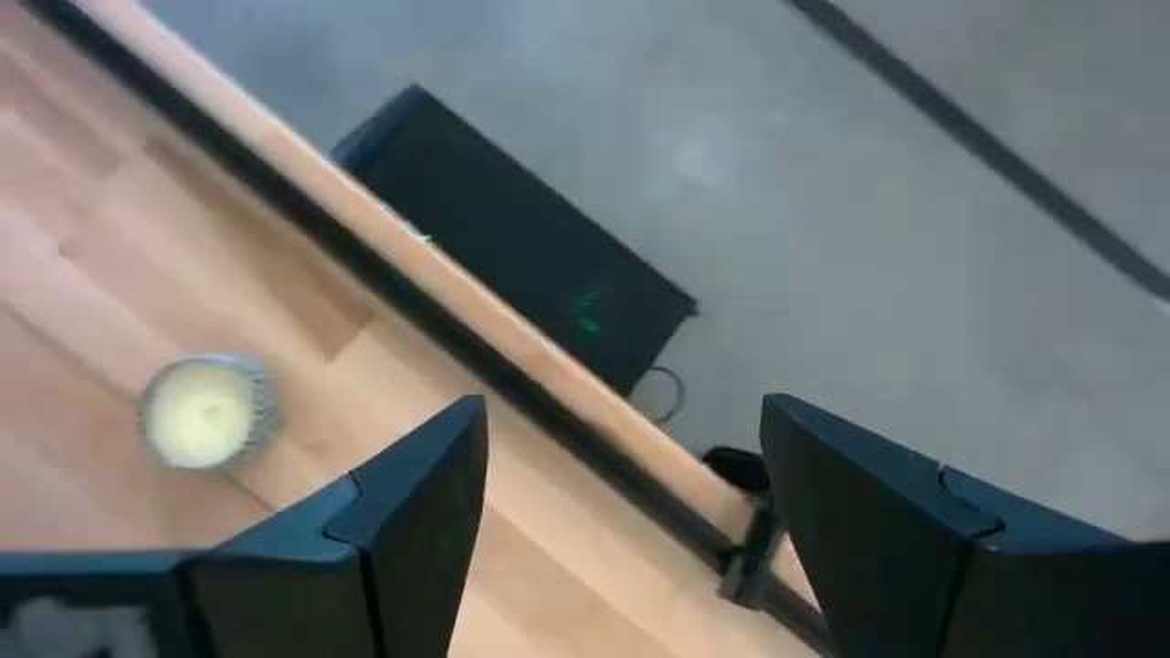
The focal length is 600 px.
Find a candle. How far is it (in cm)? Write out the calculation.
Location: (209, 417)
Endpoints: (208, 355), (208, 466)
Span in the image = 466 - 355 = 111 px
True span: about 5.8 cm
Depth = focal length * true span / span in the image = 600 * 5.8 / 111 = 31.4 cm
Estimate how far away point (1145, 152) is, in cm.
151.9
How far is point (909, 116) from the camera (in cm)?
144.3
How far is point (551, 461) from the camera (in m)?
0.36
